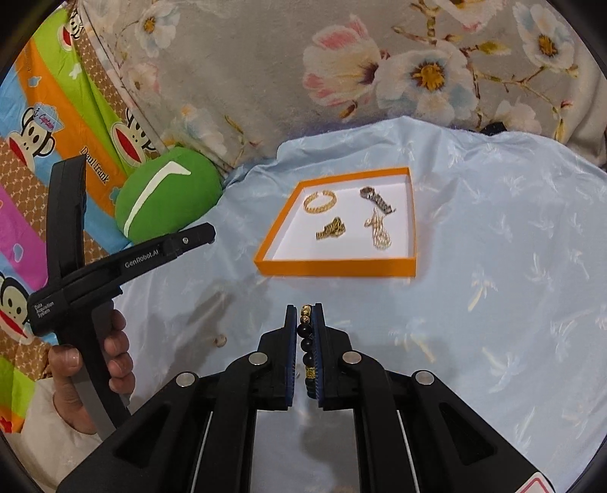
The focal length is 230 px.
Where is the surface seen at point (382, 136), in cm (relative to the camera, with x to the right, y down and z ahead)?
(15.4, -23.5, 40.4)

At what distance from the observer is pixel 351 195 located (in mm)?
391

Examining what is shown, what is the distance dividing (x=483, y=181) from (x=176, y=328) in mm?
534

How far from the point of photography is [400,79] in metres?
0.333

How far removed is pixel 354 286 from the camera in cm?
26.2

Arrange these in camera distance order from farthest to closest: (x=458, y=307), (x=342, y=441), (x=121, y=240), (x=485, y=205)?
1. (x=121, y=240)
2. (x=485, y=205)
3. (x=458, y=307)
4. (x=342, y=441)

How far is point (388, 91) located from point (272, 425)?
1.831ft

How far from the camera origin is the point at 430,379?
0.207 ft

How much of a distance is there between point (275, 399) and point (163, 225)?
2.084ft

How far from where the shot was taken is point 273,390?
0.067 metres

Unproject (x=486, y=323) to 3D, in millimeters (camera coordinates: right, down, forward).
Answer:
(172, 65, 167)

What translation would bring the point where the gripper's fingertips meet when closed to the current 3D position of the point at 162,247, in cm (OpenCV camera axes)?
(-9.7, -4.2, 0.8)

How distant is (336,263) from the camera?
0.855ft

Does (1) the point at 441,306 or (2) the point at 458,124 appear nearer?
(1) the point at 441,306

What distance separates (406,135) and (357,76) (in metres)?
0.154

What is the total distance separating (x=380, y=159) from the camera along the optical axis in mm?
400

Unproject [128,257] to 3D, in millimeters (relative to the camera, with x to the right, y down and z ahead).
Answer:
(-107, 2, 113)

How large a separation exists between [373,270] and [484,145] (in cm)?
33.8

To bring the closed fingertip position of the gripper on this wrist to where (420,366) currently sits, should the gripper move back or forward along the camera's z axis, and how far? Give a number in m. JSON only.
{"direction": "forward", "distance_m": 0.041}

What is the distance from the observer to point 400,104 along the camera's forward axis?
38.2 centimetres

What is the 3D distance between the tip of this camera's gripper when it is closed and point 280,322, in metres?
0.139

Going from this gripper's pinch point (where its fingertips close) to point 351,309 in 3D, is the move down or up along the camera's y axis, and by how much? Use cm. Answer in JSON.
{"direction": "down", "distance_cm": 2.1}

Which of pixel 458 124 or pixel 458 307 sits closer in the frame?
pixel 458 307

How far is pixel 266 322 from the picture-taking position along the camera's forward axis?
0.876 ft

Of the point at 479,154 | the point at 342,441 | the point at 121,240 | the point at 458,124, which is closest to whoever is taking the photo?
the point at 342,441

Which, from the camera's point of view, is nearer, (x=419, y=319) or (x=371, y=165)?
(x=419, y=319)

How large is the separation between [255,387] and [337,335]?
0.041 meters
